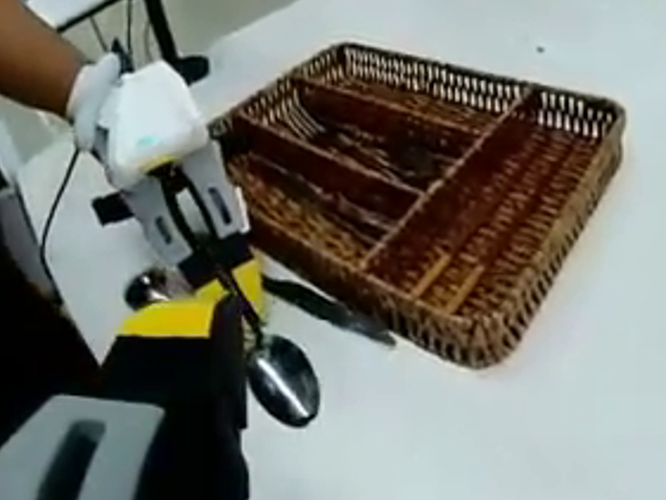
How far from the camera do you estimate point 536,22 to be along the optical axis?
23.56 inches

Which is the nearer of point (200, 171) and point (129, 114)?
point (129, 114)

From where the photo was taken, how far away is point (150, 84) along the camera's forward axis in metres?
0.287

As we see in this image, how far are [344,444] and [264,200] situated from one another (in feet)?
0.803

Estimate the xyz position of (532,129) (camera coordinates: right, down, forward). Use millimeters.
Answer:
(182, -109, 424)

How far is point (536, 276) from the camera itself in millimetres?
292

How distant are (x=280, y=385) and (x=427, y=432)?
0.101 m

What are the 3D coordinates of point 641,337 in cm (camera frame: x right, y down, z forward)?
(18.4, 6.7, 27.3)

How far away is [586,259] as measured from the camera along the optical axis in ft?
1.073

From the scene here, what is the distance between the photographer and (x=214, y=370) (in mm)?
97

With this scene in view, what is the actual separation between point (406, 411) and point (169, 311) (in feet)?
0.715

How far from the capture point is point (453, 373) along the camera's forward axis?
30.6cm

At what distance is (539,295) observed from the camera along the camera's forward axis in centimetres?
30.7

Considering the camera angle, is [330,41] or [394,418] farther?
[330,41]

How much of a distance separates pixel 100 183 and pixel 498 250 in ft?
1.515

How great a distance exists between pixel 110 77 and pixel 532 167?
33.6cm

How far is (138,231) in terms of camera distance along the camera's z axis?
0.486 m

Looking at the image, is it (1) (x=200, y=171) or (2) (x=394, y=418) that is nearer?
(2) (x=394, y=418)

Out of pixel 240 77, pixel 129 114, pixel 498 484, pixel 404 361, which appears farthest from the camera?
pixel 240 77

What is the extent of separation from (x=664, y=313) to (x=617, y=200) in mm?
117

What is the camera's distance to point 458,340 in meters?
0.289

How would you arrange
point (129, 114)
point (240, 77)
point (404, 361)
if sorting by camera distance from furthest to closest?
point (240, 77) → point (404, 361) → point (129, 114)

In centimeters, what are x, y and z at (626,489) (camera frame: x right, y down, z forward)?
(13.6, 14.3, 21.9)
